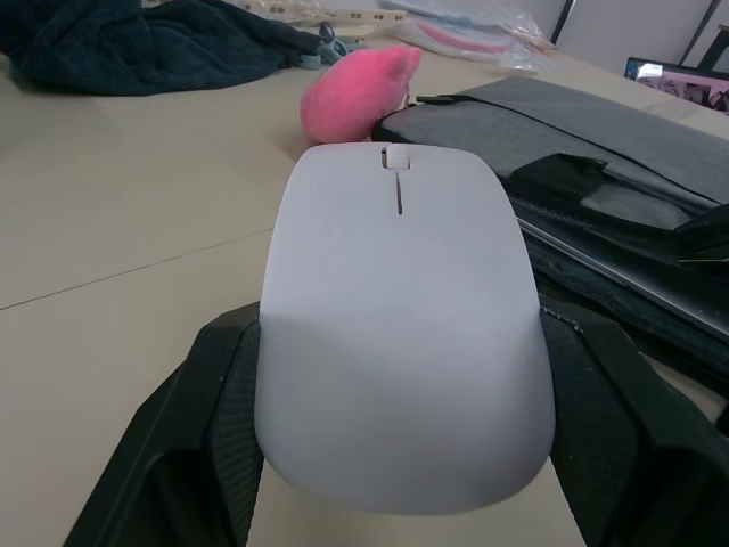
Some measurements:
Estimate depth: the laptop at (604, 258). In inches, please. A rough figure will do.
7 in or so.
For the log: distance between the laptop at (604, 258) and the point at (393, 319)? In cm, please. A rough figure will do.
I'd say 15 cm.
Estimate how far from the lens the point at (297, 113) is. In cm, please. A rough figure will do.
It's roughly 38 cm from the lens.
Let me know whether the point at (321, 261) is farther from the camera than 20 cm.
No.
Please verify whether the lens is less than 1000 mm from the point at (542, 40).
Yes.
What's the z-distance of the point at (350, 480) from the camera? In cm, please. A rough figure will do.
It's about 7 cm away.
